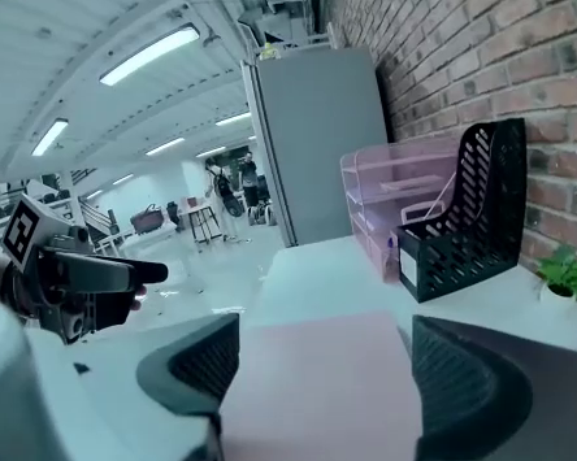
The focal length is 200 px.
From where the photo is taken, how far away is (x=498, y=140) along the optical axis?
0.19 m

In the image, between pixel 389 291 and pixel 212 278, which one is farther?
pixel 212 278

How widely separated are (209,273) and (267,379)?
2.67 metres

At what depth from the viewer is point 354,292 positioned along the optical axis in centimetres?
38.6

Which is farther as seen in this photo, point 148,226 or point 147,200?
point 147,200

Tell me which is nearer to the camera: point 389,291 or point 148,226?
point 389,291

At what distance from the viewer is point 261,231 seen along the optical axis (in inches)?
149.89

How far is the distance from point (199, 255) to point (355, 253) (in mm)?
3512

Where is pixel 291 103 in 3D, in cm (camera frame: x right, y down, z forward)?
(-0.2, -51.2, 70.9)

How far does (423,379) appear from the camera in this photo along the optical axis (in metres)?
0.06

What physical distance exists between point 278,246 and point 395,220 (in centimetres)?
255.8

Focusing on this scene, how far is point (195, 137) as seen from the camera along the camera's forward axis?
414.4 cm

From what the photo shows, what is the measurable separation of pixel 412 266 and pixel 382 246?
0.09 meters

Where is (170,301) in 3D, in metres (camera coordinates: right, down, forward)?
(-1.427, 0.848, 2.186)

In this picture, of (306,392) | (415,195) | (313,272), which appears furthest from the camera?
(313,272)

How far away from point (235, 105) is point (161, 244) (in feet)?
10.45

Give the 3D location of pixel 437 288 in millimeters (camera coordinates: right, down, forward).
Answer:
(259, 108, 279)

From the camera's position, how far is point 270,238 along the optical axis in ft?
11.02

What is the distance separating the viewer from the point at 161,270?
225 millimetres

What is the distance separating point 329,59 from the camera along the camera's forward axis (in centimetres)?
63.0

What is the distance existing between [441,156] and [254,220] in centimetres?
409.7

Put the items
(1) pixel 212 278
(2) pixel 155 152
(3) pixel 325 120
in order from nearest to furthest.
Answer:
(3) pixel 325 120 → (1) pixel 212 278 → (2) pixel 155 152

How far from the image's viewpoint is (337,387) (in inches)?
8.36
